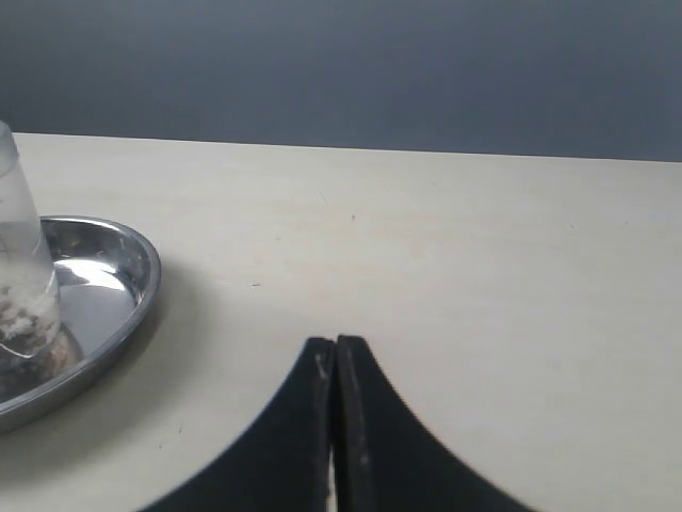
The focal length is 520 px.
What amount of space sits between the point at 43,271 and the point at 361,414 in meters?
0.307

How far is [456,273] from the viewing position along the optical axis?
0.418 metres

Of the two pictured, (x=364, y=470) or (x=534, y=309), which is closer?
(x=364, y=470)

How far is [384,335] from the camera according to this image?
0.364 m

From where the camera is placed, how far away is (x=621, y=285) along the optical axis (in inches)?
15.76

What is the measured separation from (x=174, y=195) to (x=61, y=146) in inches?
8.67

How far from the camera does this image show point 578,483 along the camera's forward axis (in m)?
0.274

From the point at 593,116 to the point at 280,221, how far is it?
21.90 inches

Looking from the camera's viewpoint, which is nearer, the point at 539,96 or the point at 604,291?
the point at 604,291

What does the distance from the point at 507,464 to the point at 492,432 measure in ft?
0.064

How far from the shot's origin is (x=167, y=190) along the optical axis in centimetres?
54.8

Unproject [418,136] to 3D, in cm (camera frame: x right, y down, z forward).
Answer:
(13.2, -16.6, 88.2)

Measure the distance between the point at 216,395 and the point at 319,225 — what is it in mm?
200

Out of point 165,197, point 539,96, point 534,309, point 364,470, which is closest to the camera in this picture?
point 364,470

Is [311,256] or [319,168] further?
[319,168]

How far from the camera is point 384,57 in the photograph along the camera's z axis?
0.810 metres

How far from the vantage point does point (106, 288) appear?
40.5 centimetres

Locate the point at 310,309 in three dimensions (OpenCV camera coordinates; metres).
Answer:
(-0.021, 0.056, 0.389)

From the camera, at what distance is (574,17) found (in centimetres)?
72.7

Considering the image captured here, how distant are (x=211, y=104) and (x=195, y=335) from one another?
630mm

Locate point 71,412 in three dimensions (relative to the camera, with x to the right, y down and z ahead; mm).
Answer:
(-158, 105, 314)

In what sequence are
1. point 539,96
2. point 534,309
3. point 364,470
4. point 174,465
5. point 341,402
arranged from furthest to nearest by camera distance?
point 539,96
point 534,309
point 174,465
point 341,402
point 364,470

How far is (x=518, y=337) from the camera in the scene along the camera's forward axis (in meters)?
0.360
